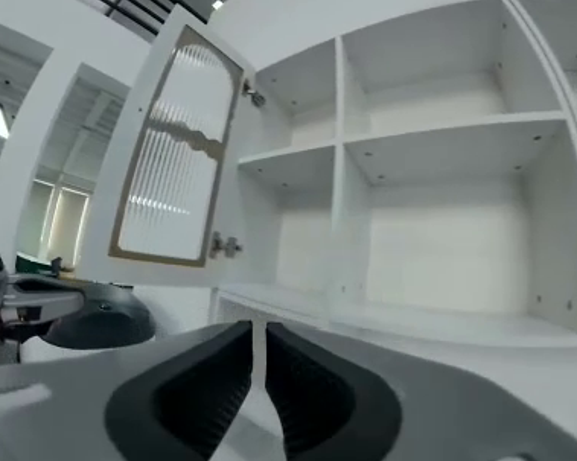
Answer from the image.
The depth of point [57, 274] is 334.6 cm.
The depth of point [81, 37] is 80.4 cm.
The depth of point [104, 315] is 61.1 cm.
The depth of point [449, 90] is 51.4 cm.
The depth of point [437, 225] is 50.7 cm.
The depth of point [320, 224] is 66.0 cm.
